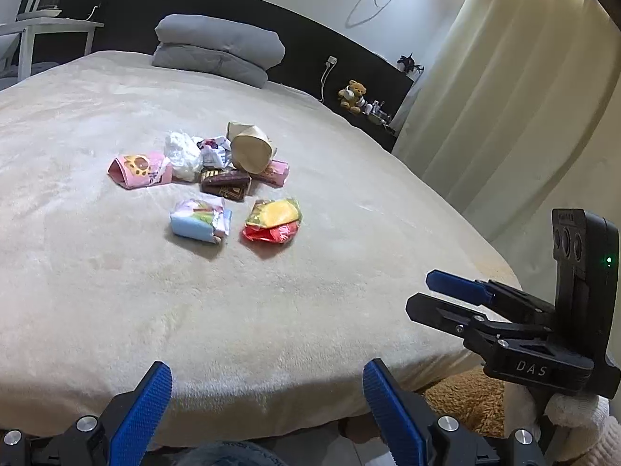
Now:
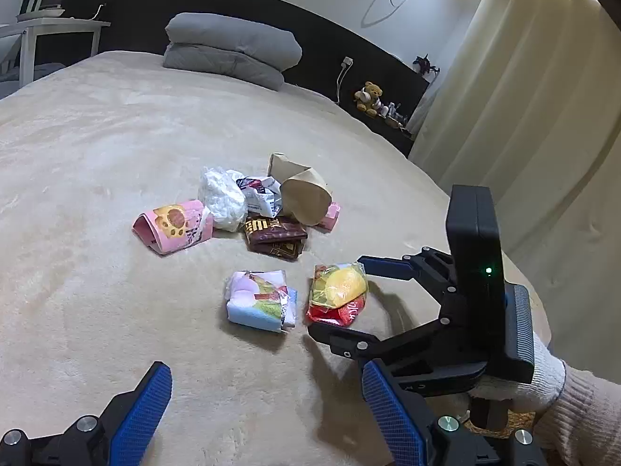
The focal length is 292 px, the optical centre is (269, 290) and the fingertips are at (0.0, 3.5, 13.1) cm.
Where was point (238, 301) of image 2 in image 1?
[179, 213]
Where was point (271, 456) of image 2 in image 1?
[198, 344]
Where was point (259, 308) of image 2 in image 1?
[195, 217]
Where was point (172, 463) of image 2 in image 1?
[108, 337]
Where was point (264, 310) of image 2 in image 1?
[199, 218]
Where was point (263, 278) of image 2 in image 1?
[203, 200]
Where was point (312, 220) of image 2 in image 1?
[256, 169]
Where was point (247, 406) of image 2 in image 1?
[180, 299]
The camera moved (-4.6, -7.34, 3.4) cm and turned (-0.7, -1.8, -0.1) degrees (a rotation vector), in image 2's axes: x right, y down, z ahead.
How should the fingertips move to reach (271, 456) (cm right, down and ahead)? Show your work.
Match in image 1: (198, 344)
Lens distortion: too large to triangulate
Depth ≈ 17.0 cm
Right of the camera ≈ 0.1 cm
Down from the camera ≈ 11.0 cm
From the fingertips = (right, down, depth) - fingertips = (0.1, 11.0, 17.0) - (0.0, 3.5, 13.1) = (0.1, 7.5, 3.9) cm
If I closed now, would that point be between the fingertips? no
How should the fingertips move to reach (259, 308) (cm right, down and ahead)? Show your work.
Match in image 1: (195, 217)
Lens distortion: small
With the camera's turn undone = (195, 217) rotated by (0.7, 1.8, 0.1) degrees = (205, 214)
Shift in y = 214 - 308 = -94 px
Pixels from centre = 214 - 290 = -76 px
Depth = (focal length · move down - pixels from centre · move ahead) / shift = (292 · (-7.34) - (-76) · 3.4) / (-94) = (-2143.28 - (-258.4)) / (-94) = -1884.88 / (-94) = 20.1 cm
Right of the camera = (x - centre x) · depth / focal length = (259 - 269) · 20.1 / 292 = -0.7 cm
Down from the camera = (y - centre y) · depth / focal length = (308 - 290) · 20.1 / 292 = 1.2 cm
From the fingertips = (right, down, depth) - fingertips = (-0.7, 1.2, 20.1) - (0.0, 3.5, 13.1) = (-0.7, -2.3, 7.0) cm
If I closed now, would that point be between the fingertips? no
